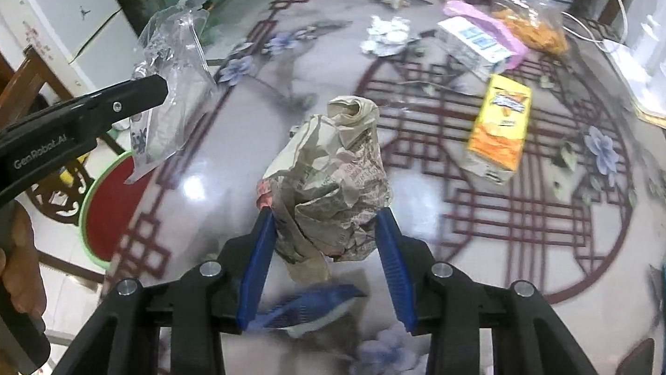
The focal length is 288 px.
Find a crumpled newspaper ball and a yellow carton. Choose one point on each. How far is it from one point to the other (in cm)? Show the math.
Crumpled newspaper ball: pixel (334, 185), depth ≈ 11.8 cm
Yellow carton: pixel (501, 125), depth ≈ 26.6 cm
Offset in the image plane ≈ 19.0 cm
Depth offset = 26.6 - 11.8 = 14.8 cm
Distance = √(offset in the image plane² + depth offset²) = √(19.0² + 14.8²) = 24.1 cm
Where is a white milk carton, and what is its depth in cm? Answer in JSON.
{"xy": [474, 45], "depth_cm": 34.2}
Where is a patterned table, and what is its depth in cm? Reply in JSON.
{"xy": [511, 251], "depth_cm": 22.7}
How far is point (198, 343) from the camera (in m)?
0.05
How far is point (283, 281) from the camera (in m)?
0.25
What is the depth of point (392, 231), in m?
0.10
